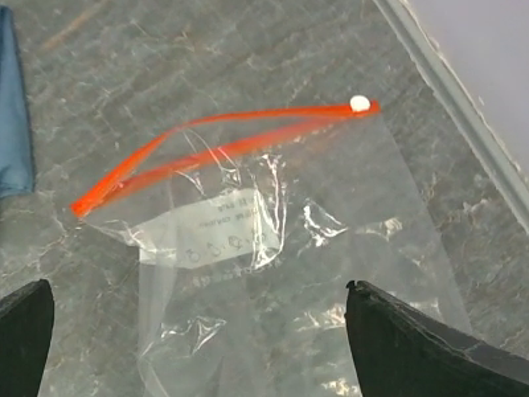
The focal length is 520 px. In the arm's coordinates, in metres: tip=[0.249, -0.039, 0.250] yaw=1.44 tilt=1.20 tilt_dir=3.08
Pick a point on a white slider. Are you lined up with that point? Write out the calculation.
White slider: at (359, 105)
Where the gripper would land if lowered vertically: (250, 350)
Gap right in the picture: about 0.094 m
Gap up in the picture: about 0.192 m
Picture right, in the arm's axes = (cos(yaw), sin(yaw)) = (cos(1.44), sin(1.44)) = (0.130, 0.991)
Picture up, in the arm's axes = (-sin(yaw), cos(yaw)) = (-0.991, 0.130)
Move = gap right * picture right + gap up * picture up = 0.094 * (0.130, 0.991) + 0.192 * (-0.991, 0.130) = (-0.178, 0.118) m
New position = tip + move = (0.249, -0.039) + (-0.178, 0.118) = (0.071, 0.079) m
Length of the move = sqrt((-0.178)^2 + 0.118^2) = 0.214 m
Lined up (within 0.02 m)? 0.214 >= 0.02, so no
